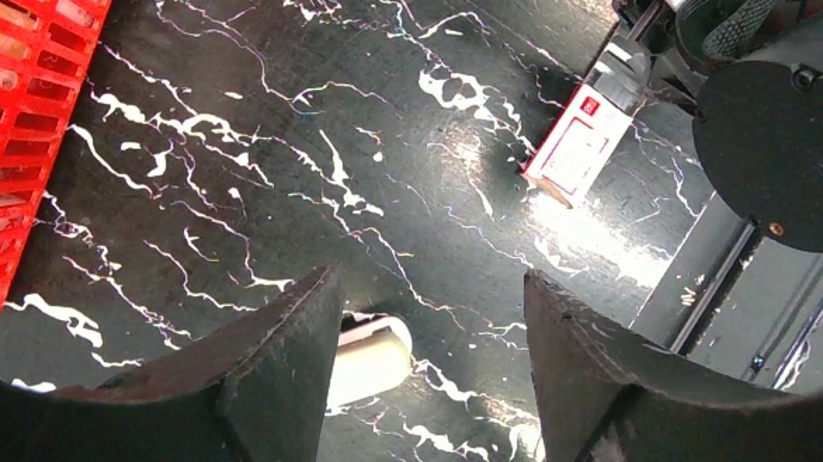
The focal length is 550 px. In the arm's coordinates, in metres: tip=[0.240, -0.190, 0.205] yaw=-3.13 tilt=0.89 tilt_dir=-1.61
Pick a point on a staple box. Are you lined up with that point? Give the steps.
Staple box: pixel (583, 139)
Where the gripper would land if it went straight down: (410, 246)
Gap right in the image ≈ 0.105 m
Gap up in the image ≈ 0.068 m
Image right, in the arm's axes = (cos(yaw), sin(yaw)) = (cos(-3.13), sin(-3.13)) = (-1.000, -0.012)
Image up, in the arm's axes = (-sin(yaw), cos(yaw)) = (0.012, -1.000)
Move = gap right × image right + gap up × image up = 0.105 × (-1.000, -0.012) + 0.068 × (0.012, -1.000) = (-0.104, -0.069) m
Target = tip + move = (0.240, -0.190) + (-0.104, -0.069) = (0.136, -0.259) m
Distance to move = √((-0.104)² + (-0.069)²) = 0.125 m
Lined up (within 0.02 m)? 0.125 ≥ 0.02, so no
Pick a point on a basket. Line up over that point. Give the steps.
Basket: pixel (42, 37)
Where the gripper would land if it went straight down: (410, 246)
Gap right in the image ≈ -0.183 m
Gap up in the image ≈ 0.102 m
Image right, in the arm's axes = (cos(yaw), sin(yaw)) = (cos(-3.13), sin(-3.13)) = (-1.000, -0.012)
Image up, in the arm's axes = (-sin(yaw), cos(yaw)) = (0.012, -1.000)
Move = gap right × image right + gap up × image up = -0.183 × (-1.000, -0.012) + 0.102 × (0.012, -1.000) = (0.184, -0.100) m
Target = tip + move = (0.240, -0.190) + (0.184, -0.100) = (0.424, -0.290) m
Distance to move = √(0.184² + (-0.100)²) = 0.209 m
Lined up already (within 0.02 m)? 0.209 ≥ 0.02, so no
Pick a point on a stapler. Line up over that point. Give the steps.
Stapler: pixel (368, 354)
Where the gripper would land if it went straight down: (410, 246)
Gap right in the image ≈ -0.023 m
Gap up in the image ≈ -0.055 m
Image right, in the arm's axes = (cos(yaw), sin(yaw)) = (cos(-3.13), sin(-3.13)) = (-1.000, -0.012)
Image up, in the arm's axes = (-sin(yaw), cos(yaw)) = (0.012, -1.000)
Move = gap right × image right + gap up × image up = -0.023 × (-1.000, -0.012) + (-0.055) × (0.012, -1.000) = (0.022, 0.055) m
Target = tip + move = (0.240, -0.190) + (0.022, 0.055) = (0.262, -0.135) m
Distance to move = √(0.022² + 0.055²) = 0.059 m
Lined up already (within 0.02 m)? 0.059 ≥ 0.02, so no
